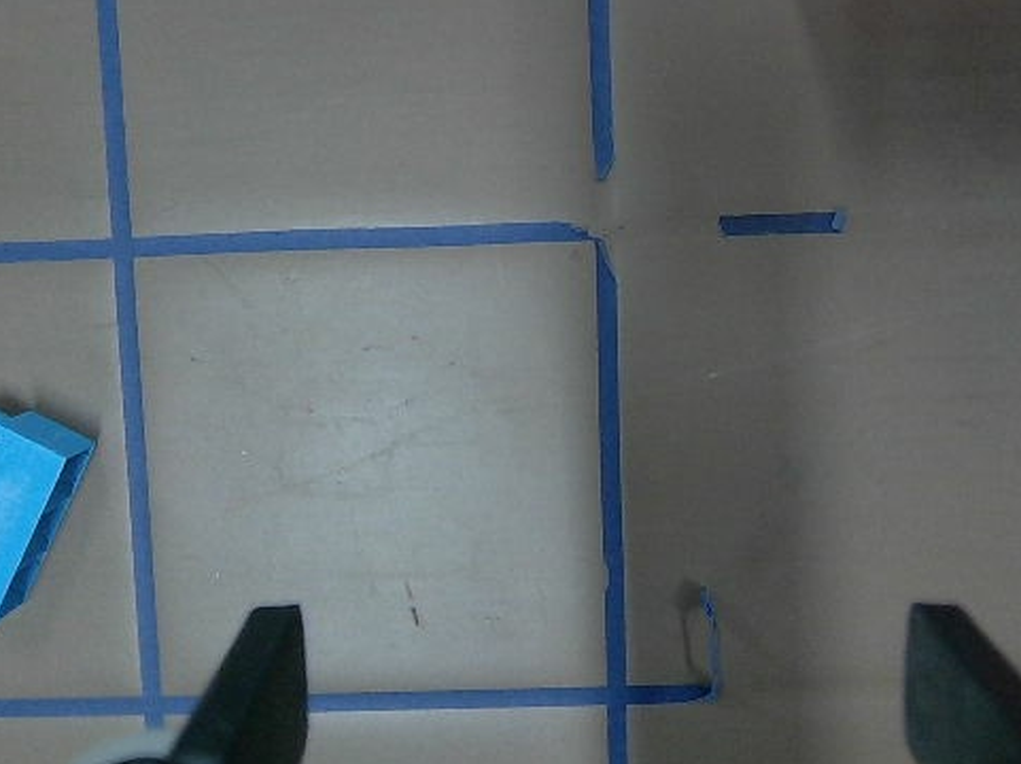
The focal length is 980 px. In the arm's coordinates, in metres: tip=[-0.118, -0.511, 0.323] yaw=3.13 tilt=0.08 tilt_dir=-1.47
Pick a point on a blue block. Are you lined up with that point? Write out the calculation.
Blue block: pixel (1, 501)
Spot straight below the gripper: (573, 356)
Error right in the picture ~ -0.275 m
Error up in the picture ~ -0.060 m
Picture right, in the arm's axes = (cos(yaw), sin(yaw)) = (cos(3.13), sin(3.13)) = (-1.000, 0.012)
Picture up, in the arm's axes = (-sin(yaw), cos(yaw)) = (-0.012, -1.000)
Move = error right * picture right + error up * picture up = -0.275 * (-1.000, 0.012) + (-0.060) * (-0.012, -1.000) = (0.276, 0.057) m
Target = tip + move = (-0.118, -0.511) + (0.276, 0.057) = (0.158, -0.454) m
Length of the move = sqrt(0.276**2 + 0.057**2) = 0.282 m
Lined up (within 0.02 m)? 0.282 >= 0.02, so no
